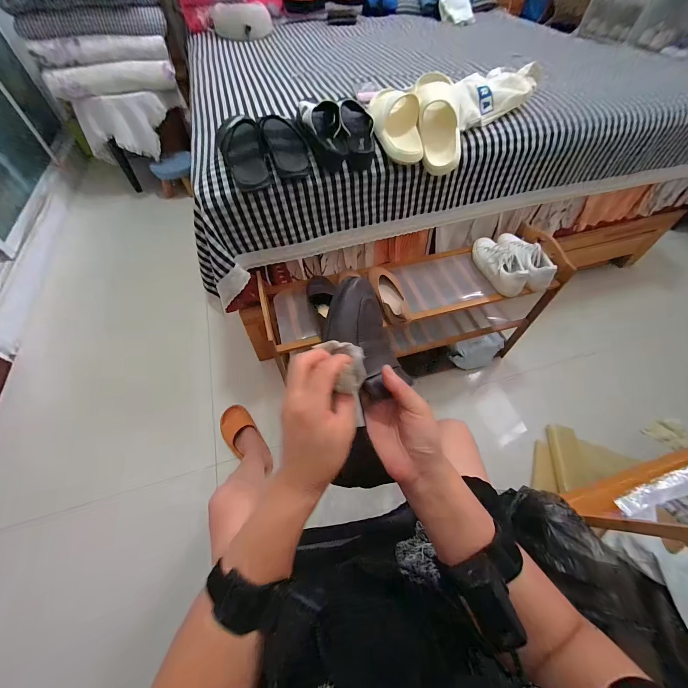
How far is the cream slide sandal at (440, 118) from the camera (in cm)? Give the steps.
Edge pixels: (432, 72), (444, 175)
Actual span across the view ≈ 26.1 cm
Span in pixels = √((444 − 432)² + (175 − 72)²) = 104 px
Focal length ≈ 300 px
Depth = focal length × actual span / span in pixels = 300 × 26.1 / 104 = 75.3 cm
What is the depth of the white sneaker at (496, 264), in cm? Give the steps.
Edge pixels: (476, 239), (521, 292)
Actual span across the view ≈ 21.1 cm
Span in pixels = √((521 − 476)² + (292 − 239)²) = 70 px
Depth = focal length × actual span / span in pixels = 300 × 21.1 / 70 = 90.4 cm
